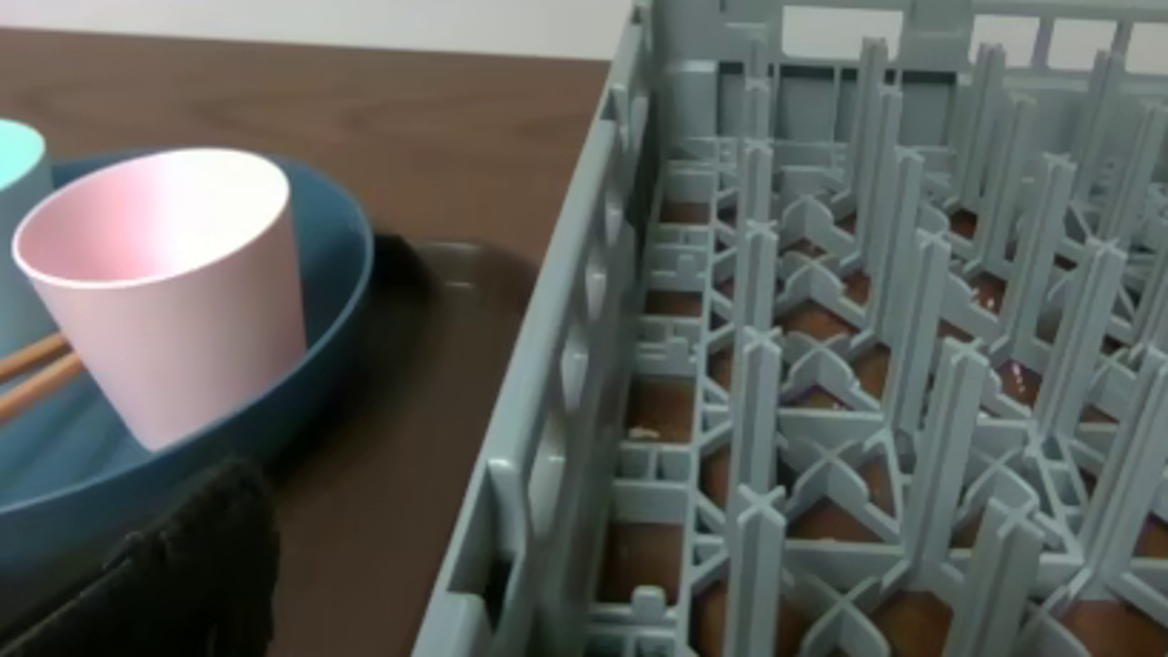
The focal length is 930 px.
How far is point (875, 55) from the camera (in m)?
0.437
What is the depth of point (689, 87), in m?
0.453
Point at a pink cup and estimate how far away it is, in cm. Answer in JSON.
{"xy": [209, 309], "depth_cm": 26.6}
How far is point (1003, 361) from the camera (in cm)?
36.5
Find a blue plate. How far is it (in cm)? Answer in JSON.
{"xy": [69, 455], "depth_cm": 30.7}
